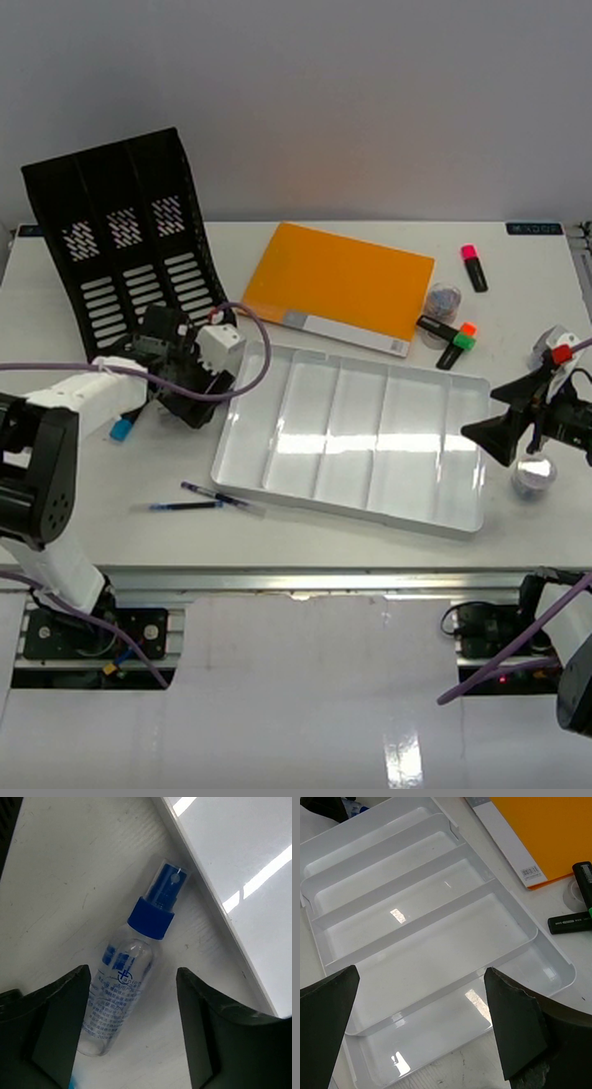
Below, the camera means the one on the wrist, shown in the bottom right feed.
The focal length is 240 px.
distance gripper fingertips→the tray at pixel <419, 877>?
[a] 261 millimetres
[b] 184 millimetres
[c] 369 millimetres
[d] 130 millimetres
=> [a]
